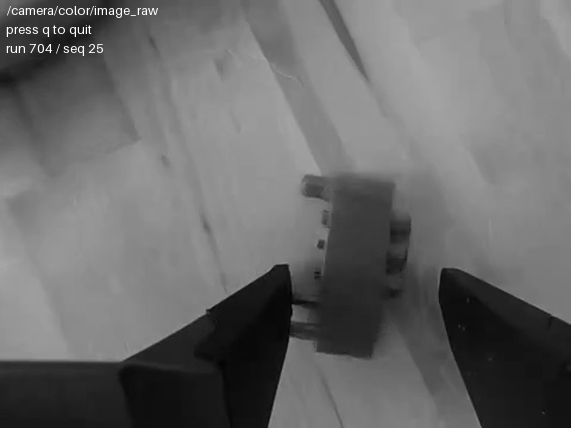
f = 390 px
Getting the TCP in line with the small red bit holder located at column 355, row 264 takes 5 millimetres left and 9 millimetres up.
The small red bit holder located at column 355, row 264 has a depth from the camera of 101 millimetres.
